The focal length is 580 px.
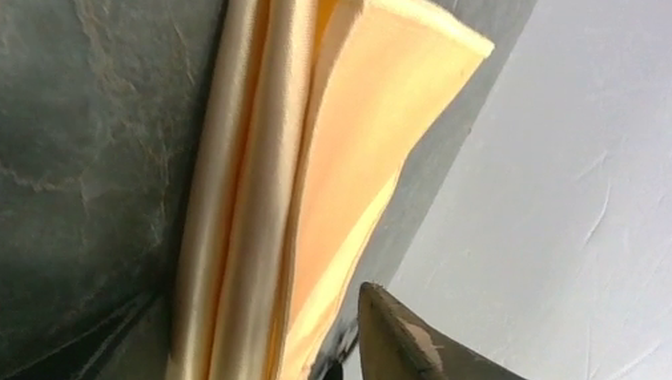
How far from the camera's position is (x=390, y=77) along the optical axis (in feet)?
0.676

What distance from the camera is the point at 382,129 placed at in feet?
0.777

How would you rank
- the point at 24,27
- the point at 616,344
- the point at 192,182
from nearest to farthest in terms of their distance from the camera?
the point at 24,27 < the point at 192,182 < the point at 616,344

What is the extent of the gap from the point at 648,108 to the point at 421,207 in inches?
10.50

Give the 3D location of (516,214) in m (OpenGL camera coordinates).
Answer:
(0.197, -0.029, -0.664)

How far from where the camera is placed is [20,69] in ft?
0.251

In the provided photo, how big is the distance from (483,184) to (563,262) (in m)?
0.119

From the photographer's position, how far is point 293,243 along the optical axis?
131mm

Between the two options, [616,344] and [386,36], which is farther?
[616,344]

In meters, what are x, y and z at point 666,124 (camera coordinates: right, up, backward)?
(0.337, 0.066, -0.642)

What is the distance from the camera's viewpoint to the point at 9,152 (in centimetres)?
8.1

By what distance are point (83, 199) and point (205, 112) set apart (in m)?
0.037

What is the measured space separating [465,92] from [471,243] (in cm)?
23.6

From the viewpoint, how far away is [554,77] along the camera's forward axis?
0.669 metres

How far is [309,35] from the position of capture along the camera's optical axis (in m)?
0.121

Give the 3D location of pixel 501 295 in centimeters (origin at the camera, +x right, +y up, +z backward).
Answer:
(18.1, -11.9, -66.1)

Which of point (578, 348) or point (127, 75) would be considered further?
point (578, 348)

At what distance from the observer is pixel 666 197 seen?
636 millimetres

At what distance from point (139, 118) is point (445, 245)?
0.598 metres

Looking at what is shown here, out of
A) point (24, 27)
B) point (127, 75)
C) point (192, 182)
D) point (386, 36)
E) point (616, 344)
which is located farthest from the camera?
point (616, 344)

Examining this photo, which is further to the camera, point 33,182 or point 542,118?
point 542,118

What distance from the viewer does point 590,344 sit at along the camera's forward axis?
0.638 meters

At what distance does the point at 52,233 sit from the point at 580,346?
64.5 centimetres
